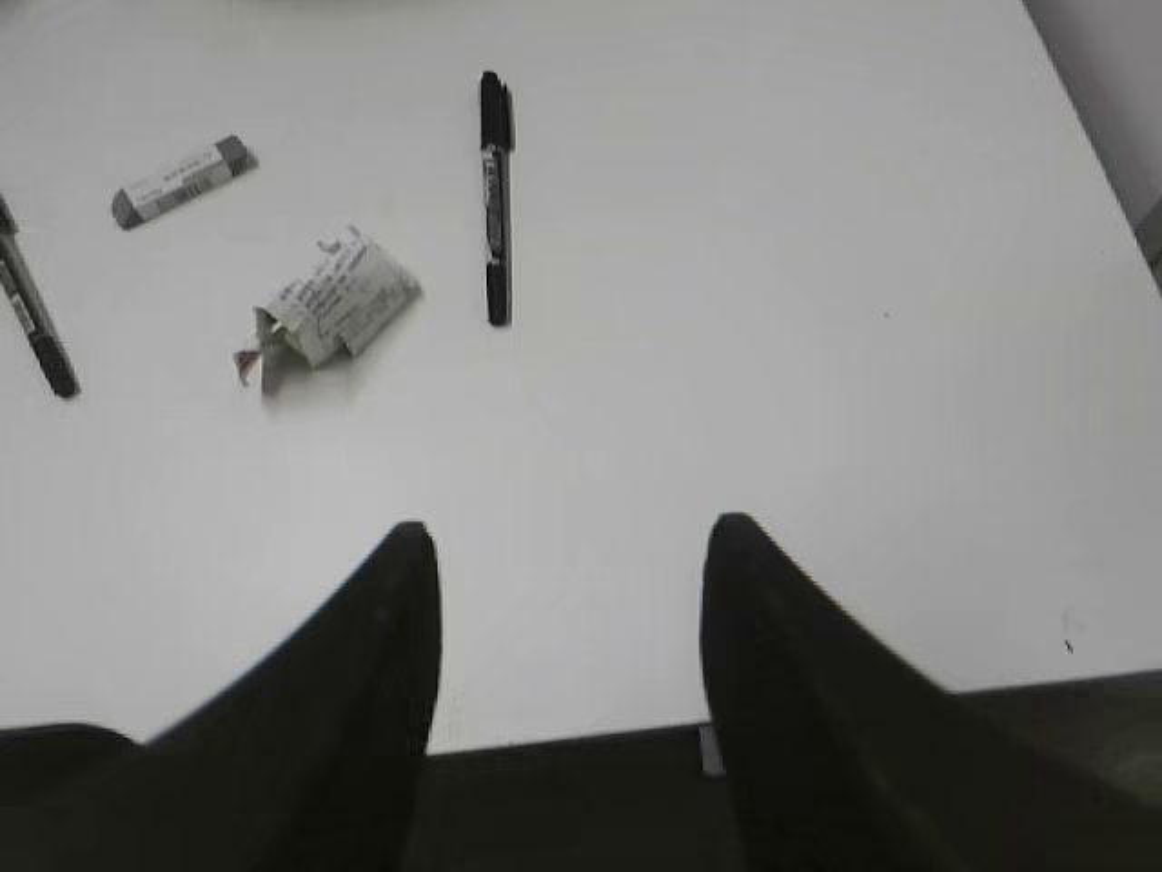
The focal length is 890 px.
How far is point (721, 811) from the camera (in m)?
0.294
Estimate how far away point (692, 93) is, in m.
0.430
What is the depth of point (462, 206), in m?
0.402
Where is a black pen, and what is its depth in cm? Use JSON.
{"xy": [498, 137], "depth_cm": 40.9}
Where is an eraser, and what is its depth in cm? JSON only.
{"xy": [227, 158], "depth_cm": 40.3}
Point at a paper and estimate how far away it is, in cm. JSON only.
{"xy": [329, 313], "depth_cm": 34.1}
